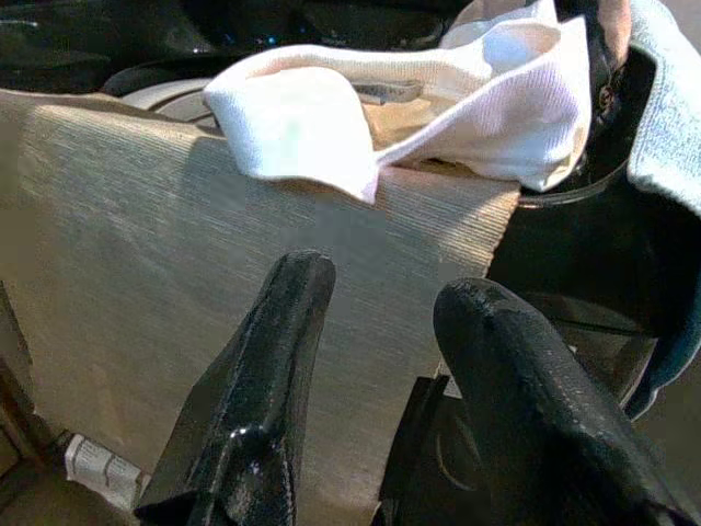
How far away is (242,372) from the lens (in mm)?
65

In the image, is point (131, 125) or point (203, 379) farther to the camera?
point (131, 125)

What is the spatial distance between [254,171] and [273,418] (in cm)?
14.2

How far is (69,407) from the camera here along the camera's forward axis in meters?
0.384

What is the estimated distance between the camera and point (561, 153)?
0.172 metres

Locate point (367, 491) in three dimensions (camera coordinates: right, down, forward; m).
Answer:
(0.011, 0.155, 0.292)

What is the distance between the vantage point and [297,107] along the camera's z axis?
18.2cm

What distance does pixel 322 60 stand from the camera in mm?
194

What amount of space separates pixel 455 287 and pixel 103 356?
310 millimetres

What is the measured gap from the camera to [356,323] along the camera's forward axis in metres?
0.221

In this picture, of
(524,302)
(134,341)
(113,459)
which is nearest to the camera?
(524,302)

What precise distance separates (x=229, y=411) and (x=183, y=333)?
0.231 metres

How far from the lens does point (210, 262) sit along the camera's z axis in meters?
0.238

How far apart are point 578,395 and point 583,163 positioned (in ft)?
0.542

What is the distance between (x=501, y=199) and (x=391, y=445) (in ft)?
0.529

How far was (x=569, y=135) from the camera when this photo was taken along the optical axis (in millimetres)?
167

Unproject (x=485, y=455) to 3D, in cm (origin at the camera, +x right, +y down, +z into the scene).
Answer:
(2.4, 3.4, 7.7)

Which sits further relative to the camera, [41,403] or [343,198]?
[41,403]

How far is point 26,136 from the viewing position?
0.853 ft

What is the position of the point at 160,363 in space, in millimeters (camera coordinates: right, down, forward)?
(-128, 71, 298)

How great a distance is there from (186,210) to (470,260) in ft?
0.477

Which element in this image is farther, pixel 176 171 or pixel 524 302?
pixel 176 171

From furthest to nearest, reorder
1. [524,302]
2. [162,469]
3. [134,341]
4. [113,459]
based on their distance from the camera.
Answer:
[113,459] → [134,341] → [524,302] → [162,469]
